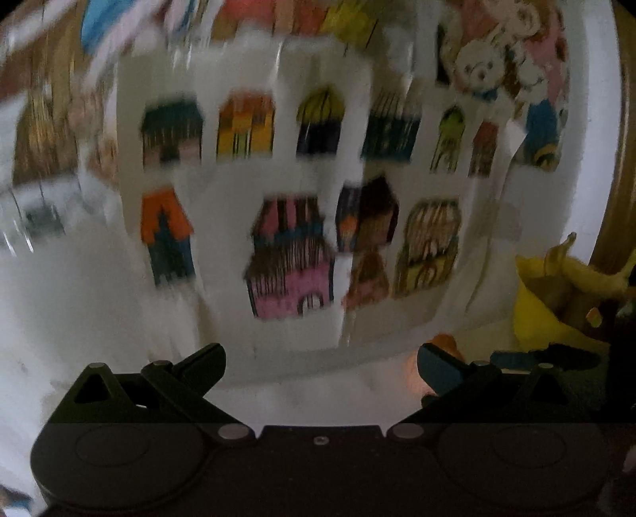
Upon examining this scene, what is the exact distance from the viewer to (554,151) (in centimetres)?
28.8

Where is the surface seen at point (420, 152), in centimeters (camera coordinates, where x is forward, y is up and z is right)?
(23.5, 10.6, 8.7)

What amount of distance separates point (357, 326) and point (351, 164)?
159 mm

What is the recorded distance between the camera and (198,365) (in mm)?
109

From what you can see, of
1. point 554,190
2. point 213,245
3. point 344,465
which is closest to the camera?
point 344,465

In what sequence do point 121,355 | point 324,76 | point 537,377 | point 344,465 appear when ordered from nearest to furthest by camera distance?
point 344,465 → point 537,377 → point 324,76 → point 121,355

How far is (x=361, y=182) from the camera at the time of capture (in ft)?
0.750

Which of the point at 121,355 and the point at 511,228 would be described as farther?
the point at 511,228

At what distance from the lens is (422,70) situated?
0.197 m

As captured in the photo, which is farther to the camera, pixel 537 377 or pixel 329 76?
pixel 329 76

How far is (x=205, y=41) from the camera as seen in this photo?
14.4 cm

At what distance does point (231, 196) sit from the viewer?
20.7cm

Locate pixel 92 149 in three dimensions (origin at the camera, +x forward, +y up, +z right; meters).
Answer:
(0.153, 0.090, -0.165)

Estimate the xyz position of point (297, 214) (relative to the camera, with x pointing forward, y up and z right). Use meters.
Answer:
(0.230, 0.046, -0.018)

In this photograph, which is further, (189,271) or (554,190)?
(554,190)

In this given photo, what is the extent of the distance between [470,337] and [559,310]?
0.133m

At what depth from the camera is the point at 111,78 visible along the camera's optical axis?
0.434 feet

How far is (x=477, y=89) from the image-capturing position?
21.8 centimetres

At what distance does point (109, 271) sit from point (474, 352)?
1.347ft

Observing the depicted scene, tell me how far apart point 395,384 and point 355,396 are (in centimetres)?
4.7

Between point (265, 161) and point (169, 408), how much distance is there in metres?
0.177

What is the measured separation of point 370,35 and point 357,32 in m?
0.011

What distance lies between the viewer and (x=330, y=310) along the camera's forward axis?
278 millimetres
